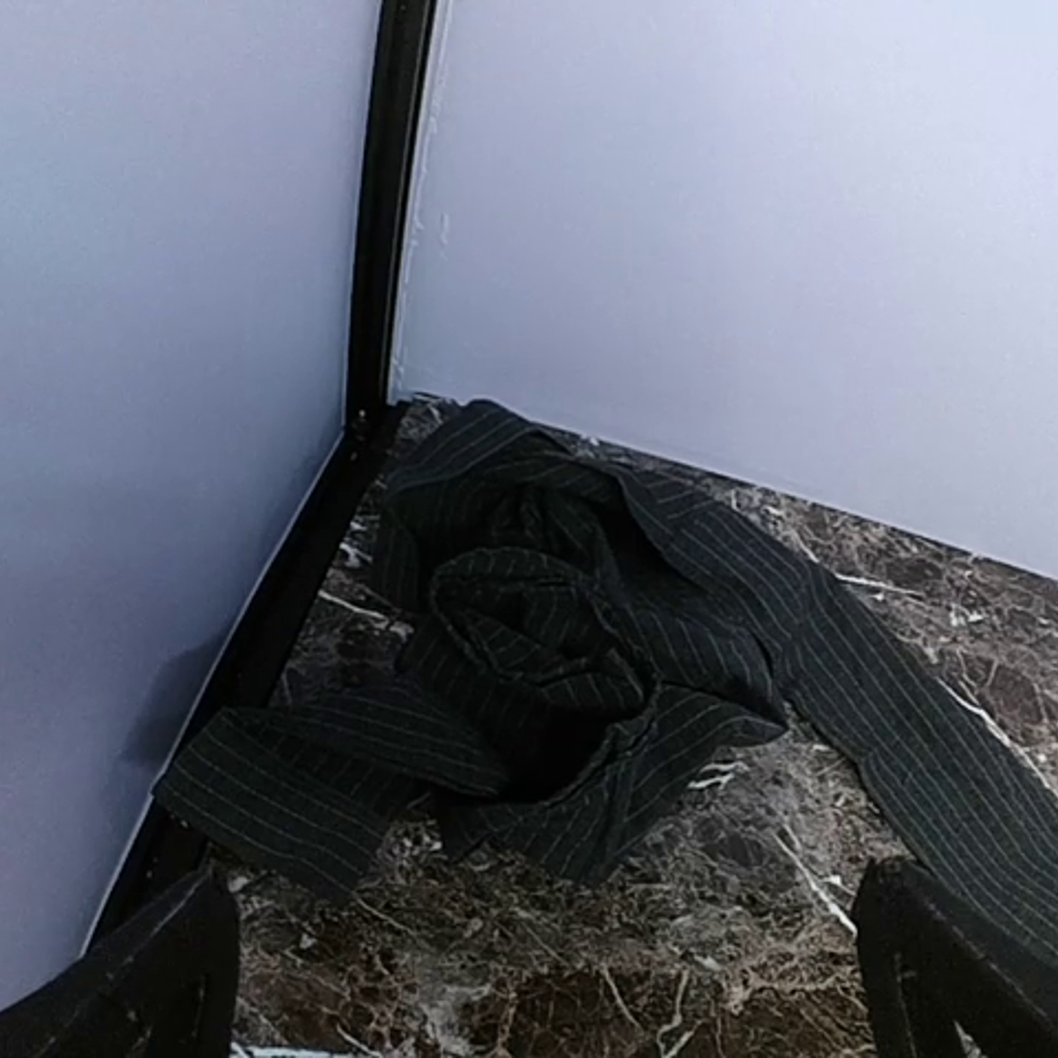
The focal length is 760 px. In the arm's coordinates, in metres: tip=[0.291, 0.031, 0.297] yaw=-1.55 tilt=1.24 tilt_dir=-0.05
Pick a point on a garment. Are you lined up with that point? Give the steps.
Garment: pixel (571, 638)
Where the gripper would land if lowered straight down: below the image
Error right in the image ≈ 0.067 m
Error up in the image ≈ 0.226 m
Image right, in the arm's axes = (cos(yaw), sin(yaw)) = (cos(-1.55), sin(-1.55)) = (0.021, -1.000)
Image up, in the arm's axes = (-sin(yaw), cos(yaw)) = (1.000, 0.021)
Move = error right × image right + error up × image up = 0.067 × (0.021, -1.000) + 0.226 × (1.000, 0.021) = (0.227, -0.062) m
New position = tip + move = (0.291, 0.031) + (0.227, -0.062) = (0.518, -0.031) m
Length of the move = √(0.227² + (-0.062)²) = 0.235 m
Lined up (within 0.02 m)? 0.235 ≥ 0.02, so no
